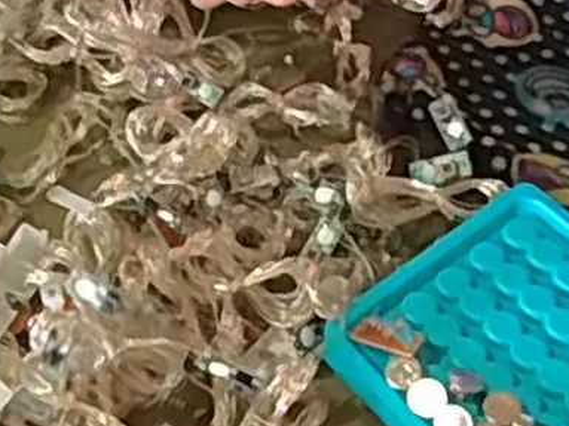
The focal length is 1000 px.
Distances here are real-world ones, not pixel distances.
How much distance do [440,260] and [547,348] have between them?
0.153 ft

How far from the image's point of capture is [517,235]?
357 mm

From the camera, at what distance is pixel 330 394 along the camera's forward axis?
34.5cm

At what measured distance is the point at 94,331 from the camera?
324 mm

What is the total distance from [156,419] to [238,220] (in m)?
0.077

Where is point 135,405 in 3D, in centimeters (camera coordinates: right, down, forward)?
(-5.0, 6.4, 33.1)

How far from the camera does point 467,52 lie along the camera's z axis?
0.430 m

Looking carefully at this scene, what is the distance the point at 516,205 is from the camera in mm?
361

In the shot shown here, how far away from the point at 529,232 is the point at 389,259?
0.050m

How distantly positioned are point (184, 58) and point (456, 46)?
0.379 feet

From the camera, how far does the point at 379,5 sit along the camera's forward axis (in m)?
0.442

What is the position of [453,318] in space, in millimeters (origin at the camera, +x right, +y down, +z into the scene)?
(56, 35, 338)

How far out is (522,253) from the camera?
0.353 m

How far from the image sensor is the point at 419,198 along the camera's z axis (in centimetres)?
36.7

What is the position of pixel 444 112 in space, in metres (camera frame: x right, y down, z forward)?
(0.061, -0.038, 0.386)

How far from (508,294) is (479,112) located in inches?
3.68

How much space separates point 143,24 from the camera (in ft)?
1.370
